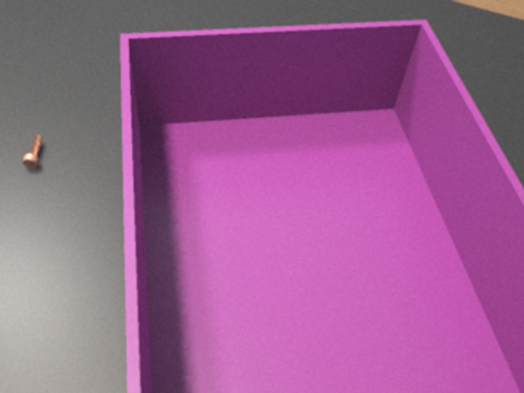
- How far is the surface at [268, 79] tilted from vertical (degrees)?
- about 0 deg
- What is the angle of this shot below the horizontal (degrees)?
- about 51 deg
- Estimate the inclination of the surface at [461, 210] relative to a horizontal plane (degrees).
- about 90 deg
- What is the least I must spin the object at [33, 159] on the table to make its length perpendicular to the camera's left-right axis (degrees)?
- about 4 deg
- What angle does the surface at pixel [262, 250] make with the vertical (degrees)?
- about 90 deg
